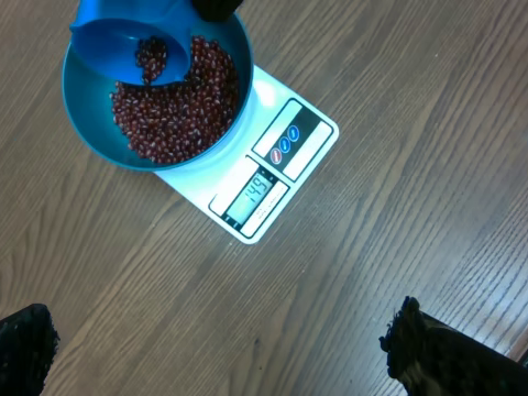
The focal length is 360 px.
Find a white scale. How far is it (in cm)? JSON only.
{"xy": [241, 183], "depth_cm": 36.5}
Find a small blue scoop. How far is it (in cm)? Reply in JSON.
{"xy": [119, 36], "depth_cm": 28.1}
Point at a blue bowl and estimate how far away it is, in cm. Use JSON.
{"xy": [87, 87], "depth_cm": 33.3}
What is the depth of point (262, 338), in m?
0.369
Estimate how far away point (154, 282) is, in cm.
39.0
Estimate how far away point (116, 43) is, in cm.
28.2
